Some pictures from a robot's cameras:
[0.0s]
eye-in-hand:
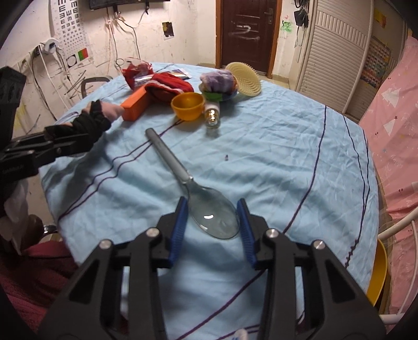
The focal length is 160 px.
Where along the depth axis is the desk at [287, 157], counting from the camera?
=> 6.3 inches.
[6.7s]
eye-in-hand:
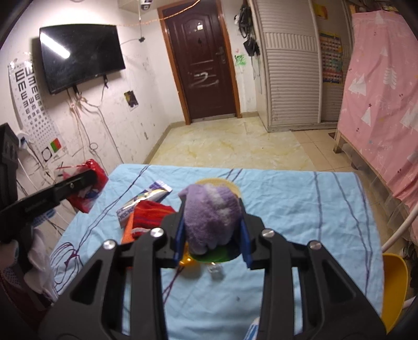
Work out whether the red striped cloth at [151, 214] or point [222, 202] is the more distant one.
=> It would be the red striped cloth at [151, 214].
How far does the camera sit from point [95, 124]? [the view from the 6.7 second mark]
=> Maybe 40.3 inches.
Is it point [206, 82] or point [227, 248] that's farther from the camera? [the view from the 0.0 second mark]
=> Point [206, 82] lies farther out.
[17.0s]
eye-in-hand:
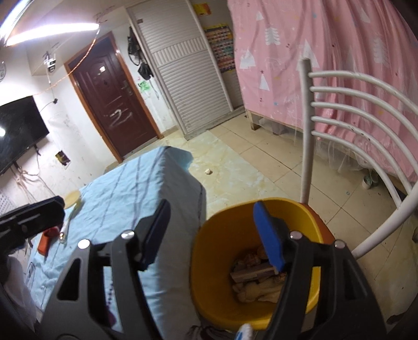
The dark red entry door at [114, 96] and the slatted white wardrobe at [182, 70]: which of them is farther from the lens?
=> Farther: the dark red entry door
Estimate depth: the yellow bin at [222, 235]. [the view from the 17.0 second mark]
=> About 12.5 inches from the camera.
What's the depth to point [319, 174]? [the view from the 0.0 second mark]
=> Somewhere near 5.7 inches.
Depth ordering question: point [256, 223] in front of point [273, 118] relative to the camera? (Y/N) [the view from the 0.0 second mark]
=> Y
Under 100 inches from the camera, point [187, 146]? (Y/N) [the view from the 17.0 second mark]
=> Y
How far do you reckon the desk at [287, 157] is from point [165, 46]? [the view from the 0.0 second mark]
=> Somewhere around 73.1 inches.
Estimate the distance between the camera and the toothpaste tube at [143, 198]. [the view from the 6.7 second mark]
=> The camera is 10.2 inches from the toothpaste tube at [143, 198].
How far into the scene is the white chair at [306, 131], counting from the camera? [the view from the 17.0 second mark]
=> The camera is 13.6 inches from the white chair at [306, 131].
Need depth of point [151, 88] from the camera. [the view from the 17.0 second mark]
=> The depth is 84.8 inches.
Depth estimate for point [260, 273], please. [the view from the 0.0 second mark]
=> It's 3.5 inches away.
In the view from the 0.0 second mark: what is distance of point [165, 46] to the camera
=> It's about 53.6 inches away.
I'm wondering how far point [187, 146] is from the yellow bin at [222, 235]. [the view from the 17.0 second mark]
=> Approximately 69.3 inches.
